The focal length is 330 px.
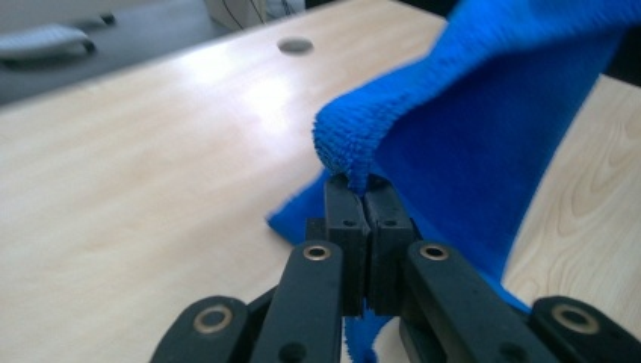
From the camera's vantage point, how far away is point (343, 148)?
0.105m

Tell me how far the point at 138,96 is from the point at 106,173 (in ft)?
0.399

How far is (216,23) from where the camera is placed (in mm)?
1904

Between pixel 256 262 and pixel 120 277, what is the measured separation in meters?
0.092

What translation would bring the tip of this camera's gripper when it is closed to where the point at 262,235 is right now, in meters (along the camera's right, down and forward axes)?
(-0.054, 0.033, 0.134)

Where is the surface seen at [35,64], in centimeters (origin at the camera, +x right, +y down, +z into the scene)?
(-133.9, -55.0, 152.7)

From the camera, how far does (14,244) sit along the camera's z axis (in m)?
0.239

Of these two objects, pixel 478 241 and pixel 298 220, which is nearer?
pixel 478 241

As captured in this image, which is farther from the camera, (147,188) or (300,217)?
(147,188)

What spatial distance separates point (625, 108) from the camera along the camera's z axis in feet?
1.220

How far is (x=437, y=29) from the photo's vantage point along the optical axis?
508mm

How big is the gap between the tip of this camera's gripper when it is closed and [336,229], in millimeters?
35

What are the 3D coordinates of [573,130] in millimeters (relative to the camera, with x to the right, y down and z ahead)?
(265, -53, 341)

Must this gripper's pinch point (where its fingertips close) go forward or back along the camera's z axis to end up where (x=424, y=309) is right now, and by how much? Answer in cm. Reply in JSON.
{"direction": "back", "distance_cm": 5.0}

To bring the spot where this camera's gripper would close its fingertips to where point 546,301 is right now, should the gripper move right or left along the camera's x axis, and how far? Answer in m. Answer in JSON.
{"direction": "right", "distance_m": 0.032}

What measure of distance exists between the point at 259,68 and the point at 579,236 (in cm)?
37.2

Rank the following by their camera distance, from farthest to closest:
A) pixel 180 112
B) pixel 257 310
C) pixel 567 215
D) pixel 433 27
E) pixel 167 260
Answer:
pixel 433 27
pixel 180 112
pixel 567 215
pixel 167 260
pixel 257 310

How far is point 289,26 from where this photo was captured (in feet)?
1.653

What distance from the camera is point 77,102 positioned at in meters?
0.359

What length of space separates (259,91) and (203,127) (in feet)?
0.274

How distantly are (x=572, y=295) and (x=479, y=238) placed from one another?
100 mm

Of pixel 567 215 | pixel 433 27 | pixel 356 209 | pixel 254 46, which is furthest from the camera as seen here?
pixel 433 27

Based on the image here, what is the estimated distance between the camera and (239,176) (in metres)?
0.288

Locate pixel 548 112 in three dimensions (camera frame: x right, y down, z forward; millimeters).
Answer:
(102, -31, 146)

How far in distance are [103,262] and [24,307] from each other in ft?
0.156

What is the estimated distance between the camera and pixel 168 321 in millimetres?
204

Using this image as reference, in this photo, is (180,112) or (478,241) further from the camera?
(180,112)
